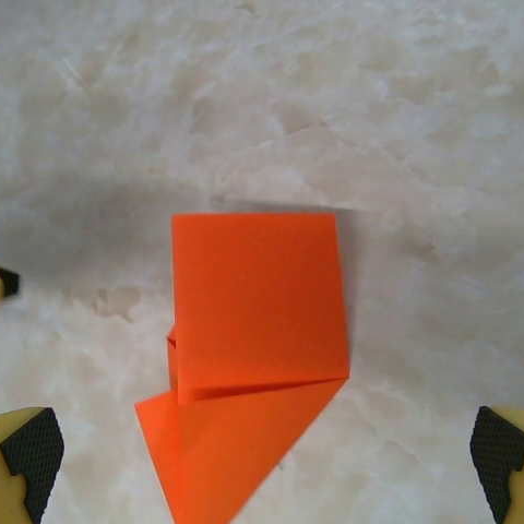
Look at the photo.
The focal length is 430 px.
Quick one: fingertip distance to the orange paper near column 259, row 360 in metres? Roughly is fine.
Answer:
0.15 m
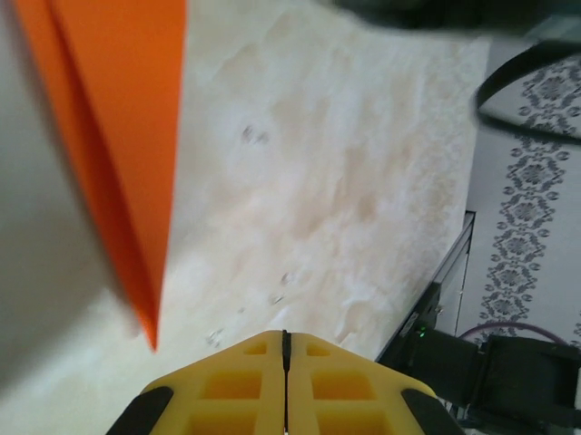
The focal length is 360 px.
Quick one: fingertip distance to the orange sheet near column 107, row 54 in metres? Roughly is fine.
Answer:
0.09 m
